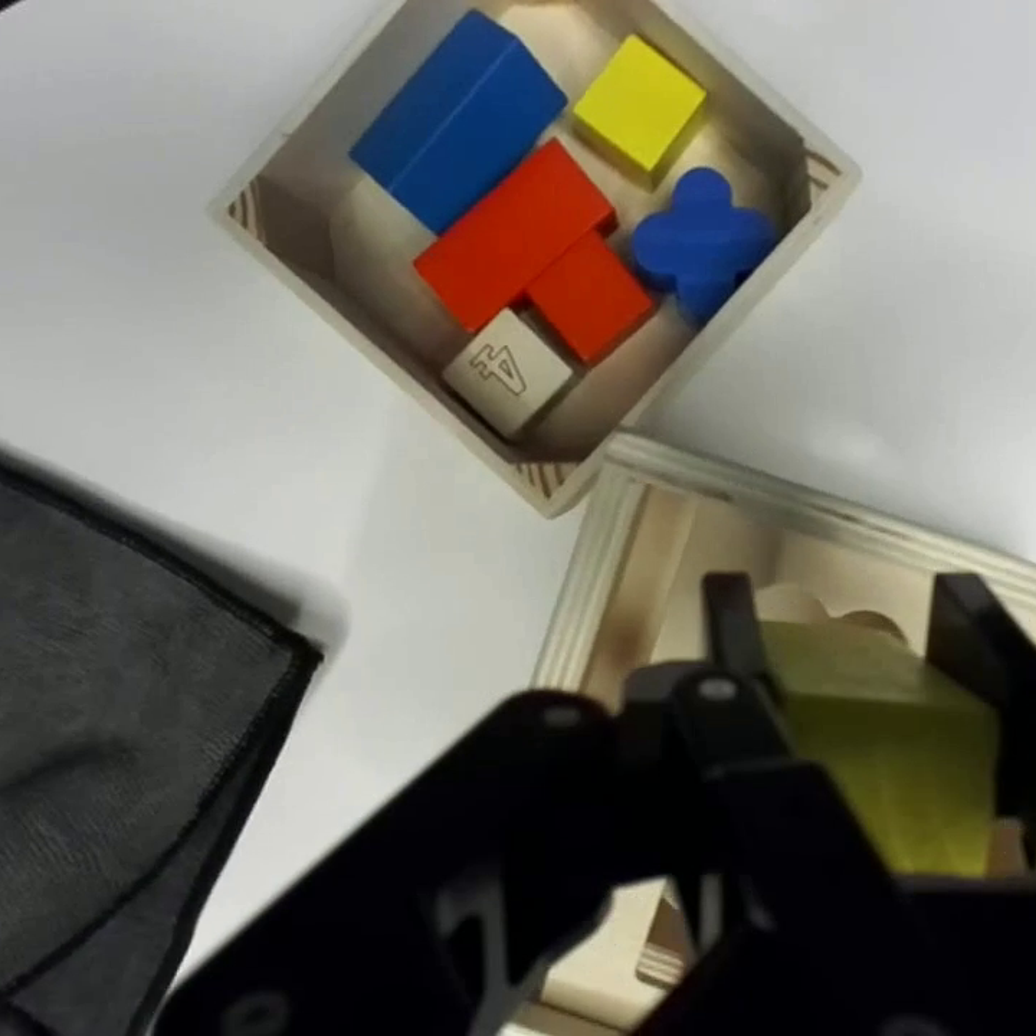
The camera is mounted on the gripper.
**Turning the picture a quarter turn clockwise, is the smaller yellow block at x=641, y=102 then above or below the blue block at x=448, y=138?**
Below.

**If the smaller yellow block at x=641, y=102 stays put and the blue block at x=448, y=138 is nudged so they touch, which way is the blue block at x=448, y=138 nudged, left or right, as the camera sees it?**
Right.

